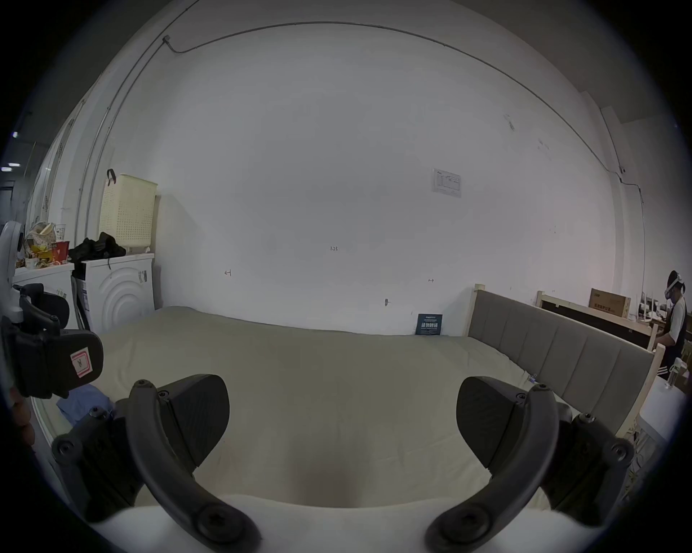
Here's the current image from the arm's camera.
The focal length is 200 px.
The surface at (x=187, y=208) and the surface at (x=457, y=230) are 70.9 in apart.
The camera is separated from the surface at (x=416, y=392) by 23.8 in.
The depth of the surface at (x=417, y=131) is 42.2 in.
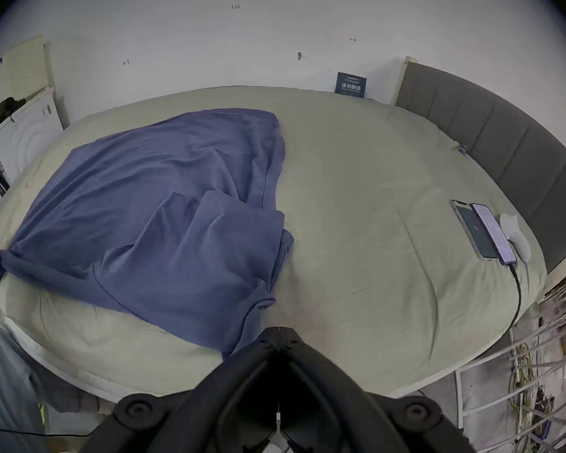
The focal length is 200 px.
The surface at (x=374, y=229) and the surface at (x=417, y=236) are 2.9 in apart.
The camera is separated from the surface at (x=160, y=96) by 32.2 in.
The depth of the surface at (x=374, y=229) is 10.0 in.
